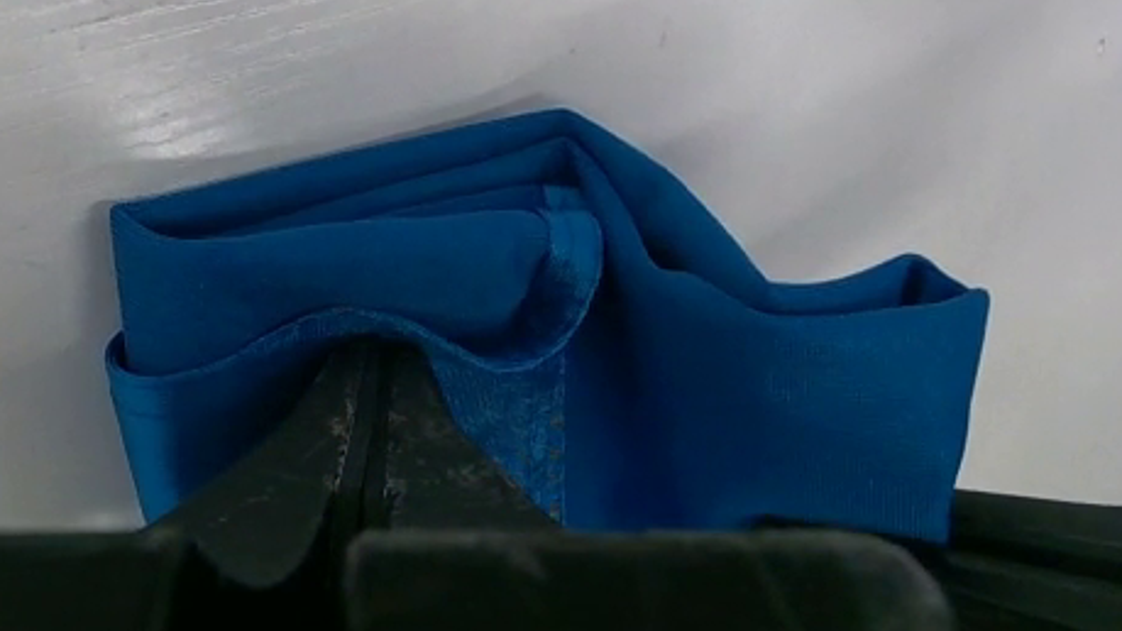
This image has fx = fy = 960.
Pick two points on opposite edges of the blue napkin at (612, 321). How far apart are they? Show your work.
Physical size ≈ 11.1 cm
Opposite edges: (124, 309), (984, 331)
Apparent size = √((984 - 124)² + (331 - 309)²) = 860 px
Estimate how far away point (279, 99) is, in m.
0.134
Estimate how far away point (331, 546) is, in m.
0.072
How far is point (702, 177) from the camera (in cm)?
18.8
